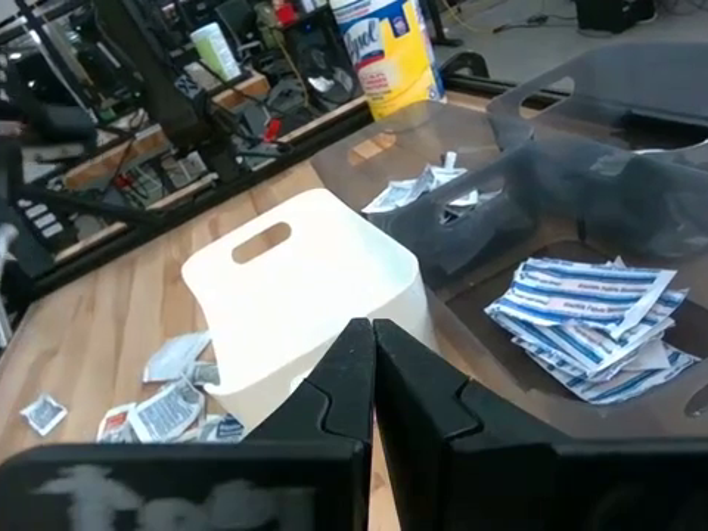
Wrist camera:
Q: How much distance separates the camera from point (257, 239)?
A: Somewhere near 418 millimeters.
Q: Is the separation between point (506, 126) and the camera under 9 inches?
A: No.
